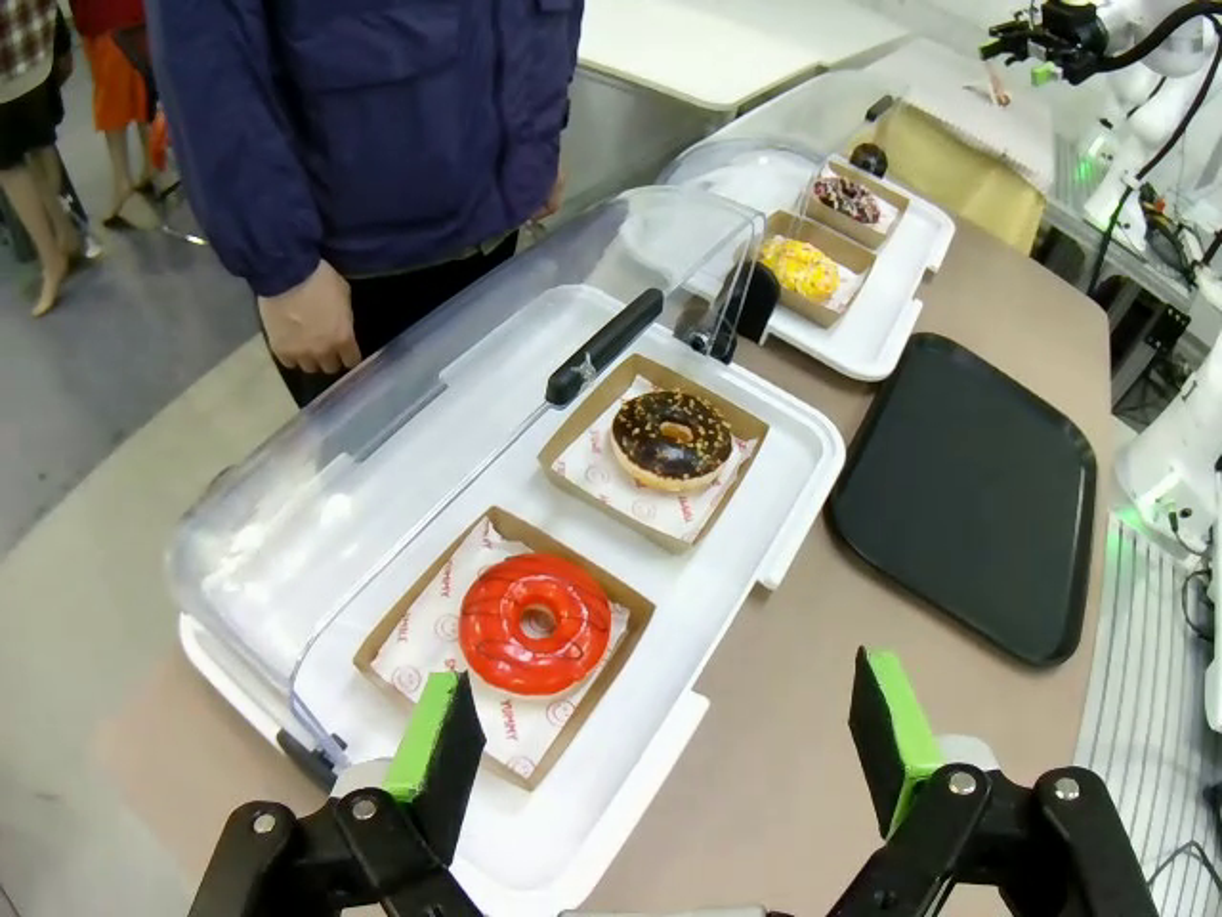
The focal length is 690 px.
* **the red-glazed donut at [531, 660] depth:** 0.394 m
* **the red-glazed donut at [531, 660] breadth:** 0.091 m
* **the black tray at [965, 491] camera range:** 0.585 m
